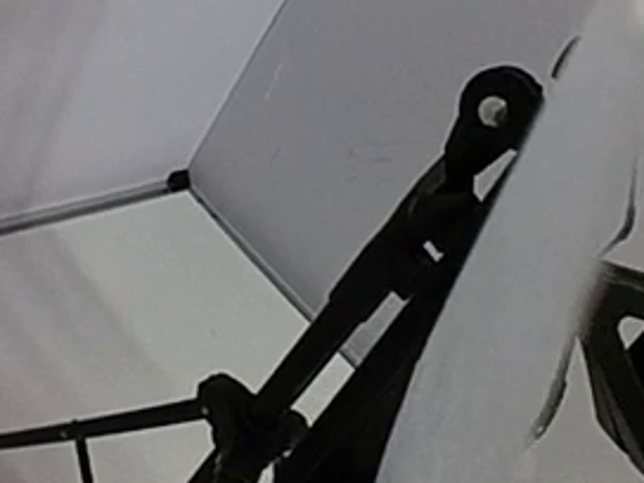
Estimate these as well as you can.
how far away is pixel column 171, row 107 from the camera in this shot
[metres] 0.946 m
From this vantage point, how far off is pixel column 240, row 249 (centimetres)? 102.8 cm
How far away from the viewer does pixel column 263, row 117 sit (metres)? 1.012 m
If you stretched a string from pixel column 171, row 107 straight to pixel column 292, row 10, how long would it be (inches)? 7.4 in
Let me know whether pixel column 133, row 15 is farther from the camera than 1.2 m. No
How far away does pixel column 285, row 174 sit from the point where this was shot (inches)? 39.8 in
